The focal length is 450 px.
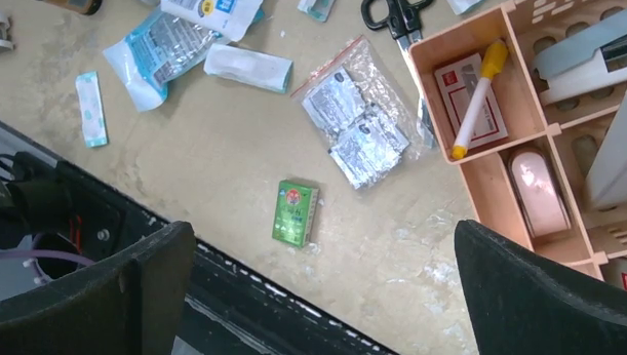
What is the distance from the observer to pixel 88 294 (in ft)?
0.286

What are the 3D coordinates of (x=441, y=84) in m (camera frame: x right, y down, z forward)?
(0.102, -0.074, 0.352)

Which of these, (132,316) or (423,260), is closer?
(132,316)

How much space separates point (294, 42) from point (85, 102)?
0.285 metres

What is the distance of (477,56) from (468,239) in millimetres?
248

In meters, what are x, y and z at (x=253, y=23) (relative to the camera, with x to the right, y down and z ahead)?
(-0.058, -0.152, 0.442)

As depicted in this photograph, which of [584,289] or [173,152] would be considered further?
[173,152]

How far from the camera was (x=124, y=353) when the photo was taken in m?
0.100

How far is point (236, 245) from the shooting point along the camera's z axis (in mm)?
469

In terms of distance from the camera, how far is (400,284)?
0.395 meters

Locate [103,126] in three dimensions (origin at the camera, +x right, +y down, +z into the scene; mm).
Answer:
(-249, -60, 537)

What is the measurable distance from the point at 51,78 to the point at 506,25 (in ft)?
1.780

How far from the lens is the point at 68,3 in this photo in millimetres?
502

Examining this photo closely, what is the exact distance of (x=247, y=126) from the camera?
0.453 m

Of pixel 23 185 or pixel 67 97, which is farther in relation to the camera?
pixel 67 97

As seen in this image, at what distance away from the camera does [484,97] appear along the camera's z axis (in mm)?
316

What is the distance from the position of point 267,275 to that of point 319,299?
0.061m

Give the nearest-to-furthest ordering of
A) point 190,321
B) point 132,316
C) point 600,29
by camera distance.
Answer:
point 132,316 → point 600,29 → point 190,321

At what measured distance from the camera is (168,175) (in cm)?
50.1

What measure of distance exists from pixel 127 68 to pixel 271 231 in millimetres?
240

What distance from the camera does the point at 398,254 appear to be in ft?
1.296

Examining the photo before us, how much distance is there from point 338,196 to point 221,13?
206mm

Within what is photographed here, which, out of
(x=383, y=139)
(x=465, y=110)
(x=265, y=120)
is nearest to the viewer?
(x=465, y=110)
